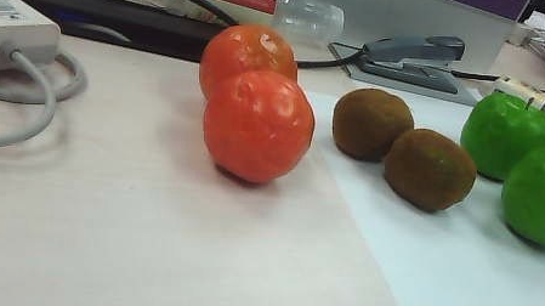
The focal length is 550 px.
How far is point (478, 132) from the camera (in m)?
0.508
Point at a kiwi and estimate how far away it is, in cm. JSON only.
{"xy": [430, 170], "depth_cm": 42.2}
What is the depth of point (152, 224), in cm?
32.8
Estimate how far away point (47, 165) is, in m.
0.337
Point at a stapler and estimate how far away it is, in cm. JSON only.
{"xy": [406, 63], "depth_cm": 65.2}
